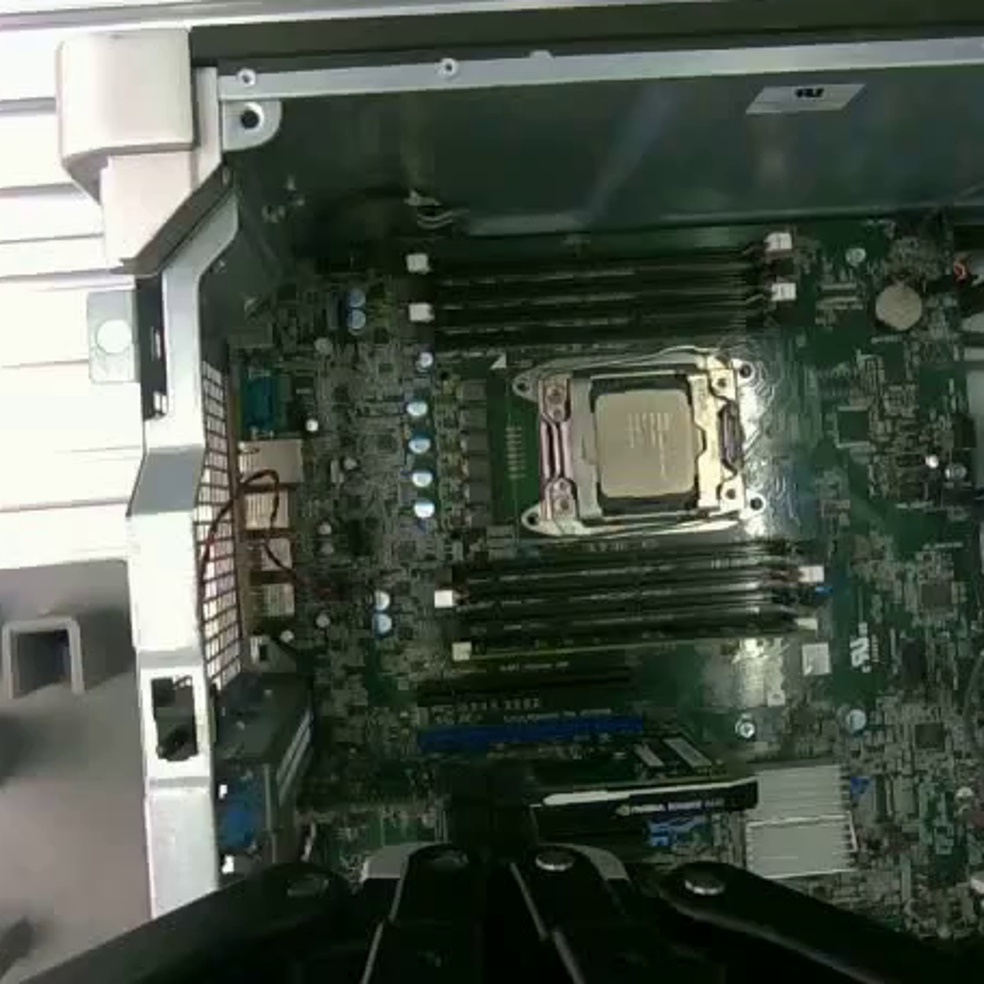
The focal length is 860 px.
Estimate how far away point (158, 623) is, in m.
0.204
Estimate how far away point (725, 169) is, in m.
0.305
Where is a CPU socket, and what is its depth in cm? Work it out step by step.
Location: (639, 431)
Edges: (540, 448), (743, 436)
Span in the image = sqrt((743 - 540)^2 + (448 - 436)^2) = 203 px
Real span ≈ 8.5 cm
Depth = focal length * real span / span in the image = 860 * 8.5 / 203 = 36.0 cm
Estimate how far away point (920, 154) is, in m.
0.298
